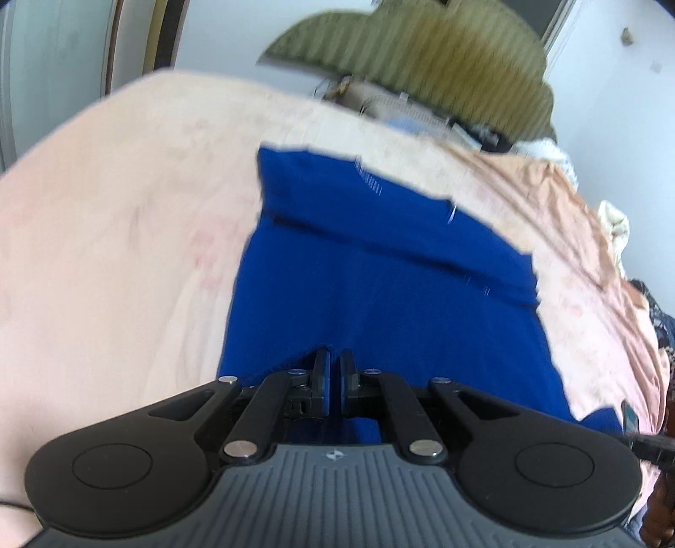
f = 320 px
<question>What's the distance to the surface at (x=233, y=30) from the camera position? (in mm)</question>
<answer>991 mm.</answer>
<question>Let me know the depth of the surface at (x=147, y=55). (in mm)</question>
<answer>793 mm.</answer>
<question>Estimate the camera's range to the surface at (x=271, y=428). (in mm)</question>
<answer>66 mm.</answer>
